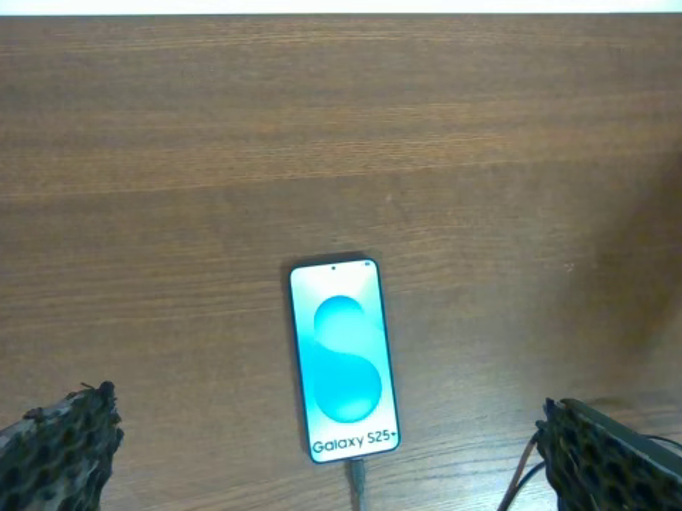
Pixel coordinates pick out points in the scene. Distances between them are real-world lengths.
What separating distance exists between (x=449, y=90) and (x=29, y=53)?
1.161 feet

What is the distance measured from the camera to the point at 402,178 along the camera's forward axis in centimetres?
40.9

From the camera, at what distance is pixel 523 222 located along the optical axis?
0.428m

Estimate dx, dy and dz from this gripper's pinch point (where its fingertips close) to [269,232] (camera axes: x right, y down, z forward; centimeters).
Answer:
(-5.8, -5.3, 28.8)

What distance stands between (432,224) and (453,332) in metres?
0.097

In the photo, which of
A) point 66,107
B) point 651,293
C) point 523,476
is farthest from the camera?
point 651,293

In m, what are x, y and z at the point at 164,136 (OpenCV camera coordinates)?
(-0.144, -0.097, 0.374)

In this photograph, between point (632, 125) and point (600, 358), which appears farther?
point (632, 125)

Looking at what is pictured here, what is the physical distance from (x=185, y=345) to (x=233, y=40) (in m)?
0.259

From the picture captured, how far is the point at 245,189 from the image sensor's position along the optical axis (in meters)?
0.382

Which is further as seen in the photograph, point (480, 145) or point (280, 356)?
point (480, 145)

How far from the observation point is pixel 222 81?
1.270 ft

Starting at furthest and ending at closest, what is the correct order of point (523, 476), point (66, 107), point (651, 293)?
1. point (651, 293)
2. point (523, 476)
3. point (66, 107)

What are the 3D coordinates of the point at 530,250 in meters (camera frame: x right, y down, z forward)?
(0.175, -0.005, 0.426)

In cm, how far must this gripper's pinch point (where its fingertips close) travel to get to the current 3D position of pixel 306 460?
30.6

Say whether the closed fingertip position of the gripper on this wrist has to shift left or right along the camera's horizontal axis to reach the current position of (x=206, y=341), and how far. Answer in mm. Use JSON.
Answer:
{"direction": "left", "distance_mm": 105}

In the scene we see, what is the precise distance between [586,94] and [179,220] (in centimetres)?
40.3

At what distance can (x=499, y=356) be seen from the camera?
410mm

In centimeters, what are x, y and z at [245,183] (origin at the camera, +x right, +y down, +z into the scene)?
(-8.0, -6.0, 38.3)

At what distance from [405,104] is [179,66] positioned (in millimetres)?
197

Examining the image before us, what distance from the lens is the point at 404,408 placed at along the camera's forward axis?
390 mm

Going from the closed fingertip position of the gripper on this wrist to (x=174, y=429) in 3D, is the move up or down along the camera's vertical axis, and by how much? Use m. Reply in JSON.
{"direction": "down", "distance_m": 0.101}

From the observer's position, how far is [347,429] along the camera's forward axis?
370 millimetres

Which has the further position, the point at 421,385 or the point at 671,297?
the point at 671,297

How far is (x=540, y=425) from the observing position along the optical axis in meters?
0.394

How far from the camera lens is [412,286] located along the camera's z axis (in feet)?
1.318

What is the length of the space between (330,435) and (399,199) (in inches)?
8.10
